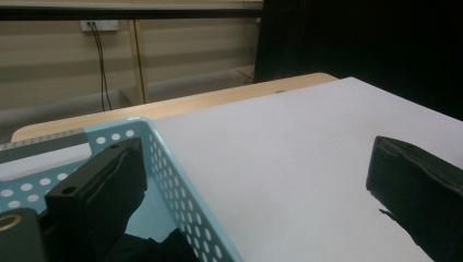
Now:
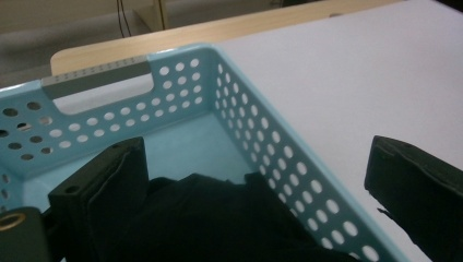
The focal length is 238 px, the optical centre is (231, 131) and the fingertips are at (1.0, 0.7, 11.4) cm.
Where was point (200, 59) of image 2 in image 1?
[135, 130]
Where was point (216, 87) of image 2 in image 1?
[151, 154]
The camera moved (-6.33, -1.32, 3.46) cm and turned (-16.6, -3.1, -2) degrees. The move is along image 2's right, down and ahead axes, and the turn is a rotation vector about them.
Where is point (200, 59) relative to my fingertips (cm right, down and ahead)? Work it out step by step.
Match in image 1: (135, 130)
Lens distortion: small
Without the rotation = (135, 130) rotated by (16.6, 3.1, 2) degrees = (147, 56)
Disparity in x = 147 - 200 = -53 px
Pixels from centre = 147 - 231 = -84 px
Depth = (focal length * move right - pixels from centre * move ahead) / disparity = (238 * (-6.33) - (-84) * 3.46) / (-53) = (-1506.54 - (-290.64)) / (-53) = -1215.9 / (-53) = 22.9 cm
Right of the camera = (x - centre x) * depth / focal length = (200 - 231) * 22.9 / 238 = -3.0 cm
Down from the camera = (y - centre y) * depth / focal length = (59 - 131) * 22.9 / 238 = -6.9 cm
From the fingertips = (right, down, depth) - fingertips = (-3.0, -6.9, 22.9) - (1.0, 0.7, 11.4) = (-4.0, -7.6, 11.5) cm
Between the fingers? no
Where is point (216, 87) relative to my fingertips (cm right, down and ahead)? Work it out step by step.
Match in image 1: (151, 154)
Lens distortion: small
Without the rotation = (151, 154) rotated by (16.6, 3.1, 2) degrees = (164, 82)
Disparity in x = 164 - 216 = -52 px
Pixels from centre = 164 - 231 = -67 px
Depth = (focal length * move right - pixels from centre * move ahead) / disparity = (238 * (-6.33) - (-67) * 3.46) / (-52) = (-1506.54 - (-231.82)) / (-52) = -1274.72 / (-52) = 24.5 cm
Right of the camera = (x - centre x) * depth / focal length = (216 - 231) * 24.5 / 238 = -1.5 cm
Down from the camera = (y - centre y) * depth / focal length = (87 - 131) * 24.5 / 238 = -4.5 cm
From the fingertips = (right, down, depth) - fingertips = (-1.5, -4.5, 24.5) - (1.0, 0.7, 11.4) = (-2.5, -5.2, 13.1) cm
Between the fingers? no
